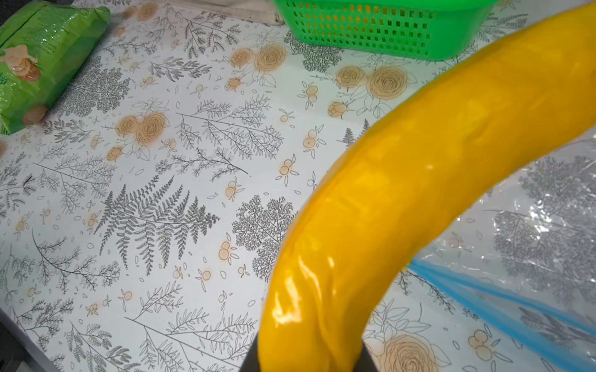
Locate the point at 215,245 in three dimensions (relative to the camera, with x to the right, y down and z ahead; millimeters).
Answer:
(-81, 55, 281)

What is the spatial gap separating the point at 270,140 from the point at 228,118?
0.215 feet

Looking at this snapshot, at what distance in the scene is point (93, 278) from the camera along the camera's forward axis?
308mm

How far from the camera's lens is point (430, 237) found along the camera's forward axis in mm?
69

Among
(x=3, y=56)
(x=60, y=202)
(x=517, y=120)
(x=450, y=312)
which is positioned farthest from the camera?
(x=3, y=56)

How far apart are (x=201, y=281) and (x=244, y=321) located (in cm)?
5.8

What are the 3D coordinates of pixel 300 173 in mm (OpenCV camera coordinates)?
(3, -12, 282)

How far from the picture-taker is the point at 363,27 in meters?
0.267

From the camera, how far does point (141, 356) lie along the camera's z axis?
10.41 inches

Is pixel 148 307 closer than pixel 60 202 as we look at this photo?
Yes

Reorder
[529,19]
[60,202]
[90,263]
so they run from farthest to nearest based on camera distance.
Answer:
1. [60,202]
2. [90,263]
3. [529,19]

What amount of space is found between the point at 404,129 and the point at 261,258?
218 millimetres

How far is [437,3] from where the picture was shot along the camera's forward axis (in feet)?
0.670

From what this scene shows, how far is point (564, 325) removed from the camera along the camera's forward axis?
0.619 ft

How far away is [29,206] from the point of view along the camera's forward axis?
0.375 m

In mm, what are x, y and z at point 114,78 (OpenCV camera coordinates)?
(-268, -147, 417)

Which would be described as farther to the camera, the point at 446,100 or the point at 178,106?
the point at 178,106

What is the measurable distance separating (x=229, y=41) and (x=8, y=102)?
303 mm

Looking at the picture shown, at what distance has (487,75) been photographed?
0.066 m

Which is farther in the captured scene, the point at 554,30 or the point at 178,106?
the point at 178,106

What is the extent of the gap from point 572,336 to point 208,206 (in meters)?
0.307

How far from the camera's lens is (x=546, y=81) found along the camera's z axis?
0.064 meters

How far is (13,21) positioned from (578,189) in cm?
71.2
